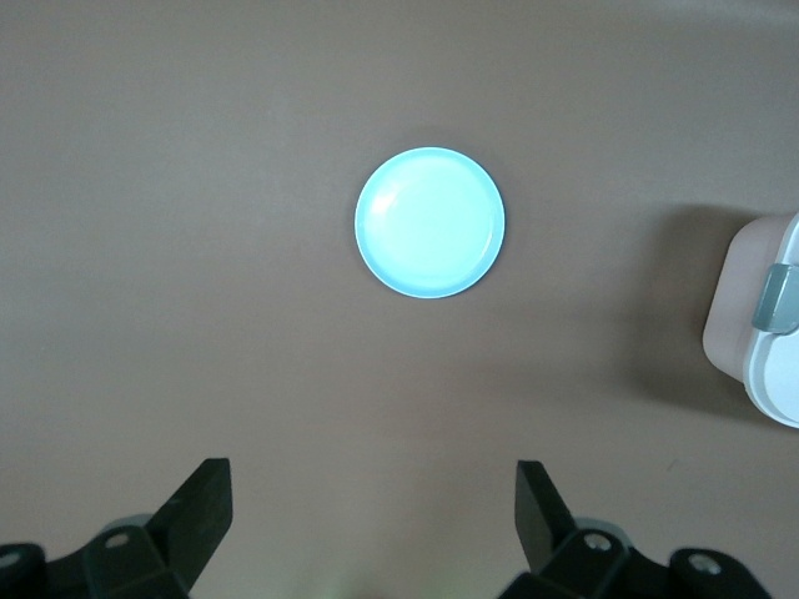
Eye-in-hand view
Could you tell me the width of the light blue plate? Somewhere near 18.4 cm.
